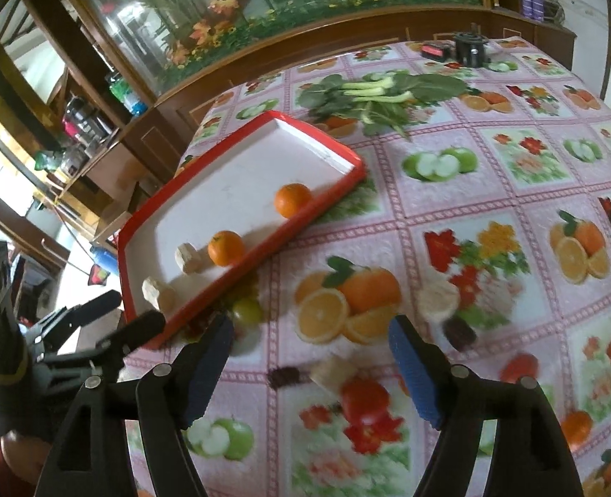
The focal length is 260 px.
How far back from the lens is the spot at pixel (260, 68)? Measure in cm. 96.6 centimetres
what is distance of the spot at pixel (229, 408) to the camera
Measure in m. 0.187 metres
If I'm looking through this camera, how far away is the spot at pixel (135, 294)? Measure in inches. 10.4 inches
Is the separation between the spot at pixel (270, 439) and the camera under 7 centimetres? no
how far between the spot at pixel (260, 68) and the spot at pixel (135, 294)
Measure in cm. 112.1 centimetres
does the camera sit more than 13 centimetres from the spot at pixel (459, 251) yes
